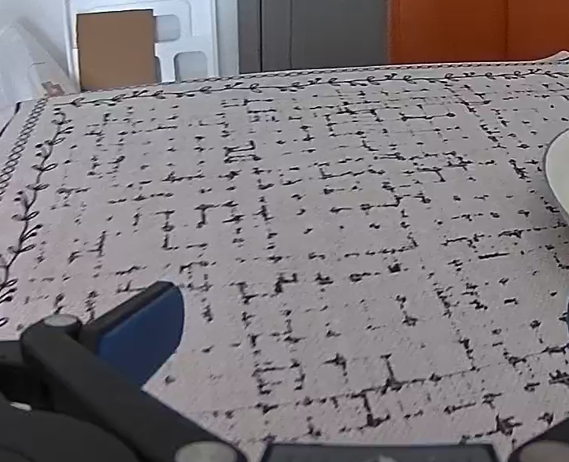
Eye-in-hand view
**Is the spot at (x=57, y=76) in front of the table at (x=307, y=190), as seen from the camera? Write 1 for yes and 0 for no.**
0

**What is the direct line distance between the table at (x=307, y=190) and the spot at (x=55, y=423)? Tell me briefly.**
The distance is about 34.7 centimeters.

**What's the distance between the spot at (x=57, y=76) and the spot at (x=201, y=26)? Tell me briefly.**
Around 45.9 centimeters, point to point.

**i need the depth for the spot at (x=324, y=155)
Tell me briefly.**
Approximately 44.5 centimeters.

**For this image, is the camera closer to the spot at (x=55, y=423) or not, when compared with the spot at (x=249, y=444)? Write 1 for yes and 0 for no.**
1

